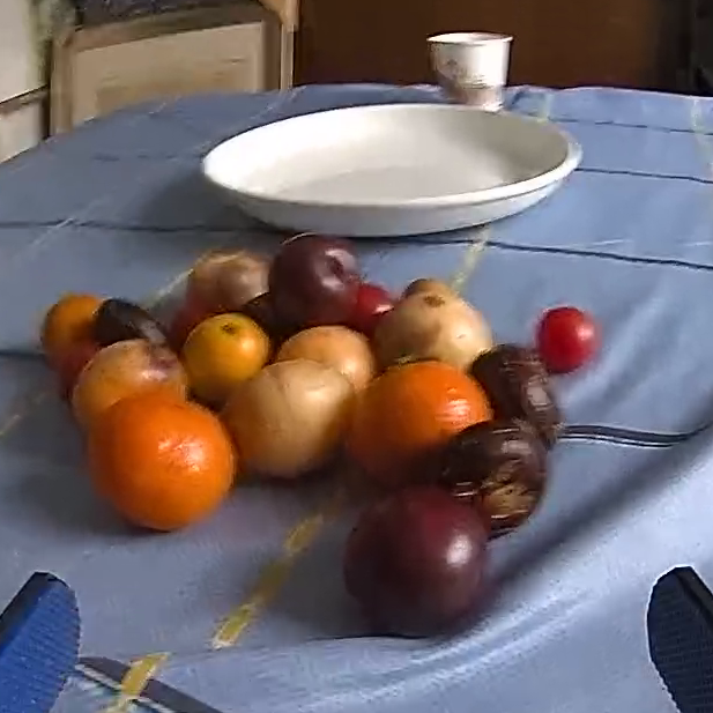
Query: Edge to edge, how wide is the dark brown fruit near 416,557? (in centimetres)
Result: 3.8 centimetres
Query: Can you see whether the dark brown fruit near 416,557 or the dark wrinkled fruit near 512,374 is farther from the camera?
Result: The dark wrinkled fruit
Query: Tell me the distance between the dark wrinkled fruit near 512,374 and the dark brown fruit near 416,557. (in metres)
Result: 0.086 metres
